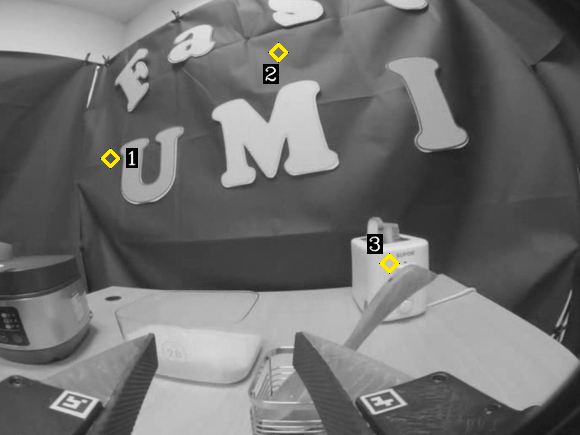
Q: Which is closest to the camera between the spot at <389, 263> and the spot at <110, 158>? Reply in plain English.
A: Comparing how far the spot at <389, 263> and the spot at <110, 158> are from the camera, the nearer is the spot at <389, 263>.
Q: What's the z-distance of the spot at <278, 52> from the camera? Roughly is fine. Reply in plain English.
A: The spot at <278, 52> is at a depth of 0.75m.
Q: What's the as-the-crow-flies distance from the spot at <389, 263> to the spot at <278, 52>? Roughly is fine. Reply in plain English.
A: A straight line from the spot at <389, 263> to the spot at <278, 52> would be 0.77m long.
